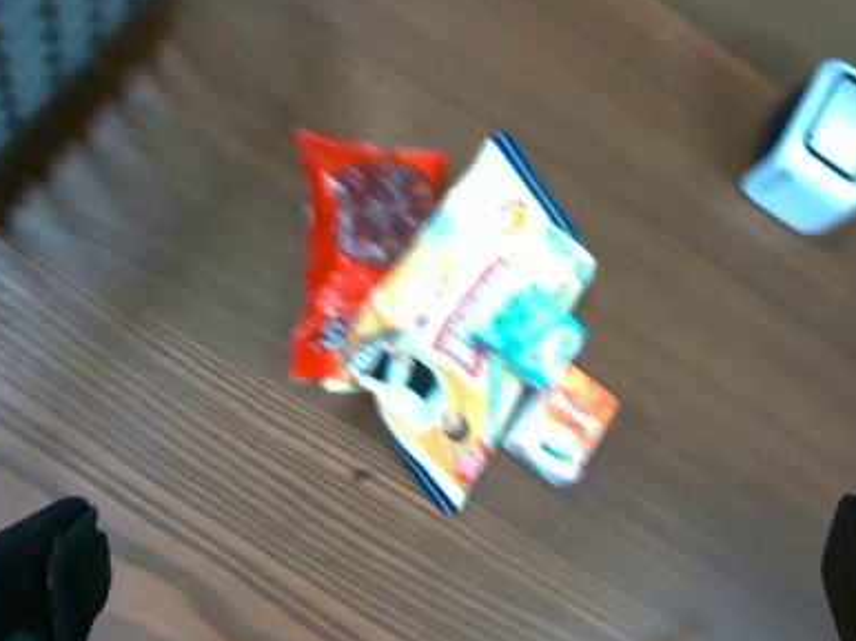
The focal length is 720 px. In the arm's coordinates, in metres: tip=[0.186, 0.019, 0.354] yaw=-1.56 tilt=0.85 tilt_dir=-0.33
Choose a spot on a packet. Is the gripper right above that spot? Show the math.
Packet: pixel (497, 247)
Where the gripper would land: (242, 527)
Error right in the image ≈ 0.144 m
Error up in the image ≈ 0.181 m
Image right, in the arm's axes = (cos(yaw), sin(yaw)) = (cos(-1.56), sin(-1.56)) = (0.011, -1.000)
Image up, in the arm's axes = (-sin(yaw), cos(yaw)) = (1.000, 0.011)
Move = error right * image right + error up * image up = 0.144 * (0.011, -1.000) + 0.181 * (1.000, 0.011) = (0.183, -0.142) m
Goal = tip + move = (0.186, 0.019) + (0.183, -0.142) = (0.369, -0.123) m
Length of the move = sqrt(0.183^2 + (-0.142)^2) = 0.232 m
Lined up (within 0.02 m)? 0.232 >= 0.02, so no
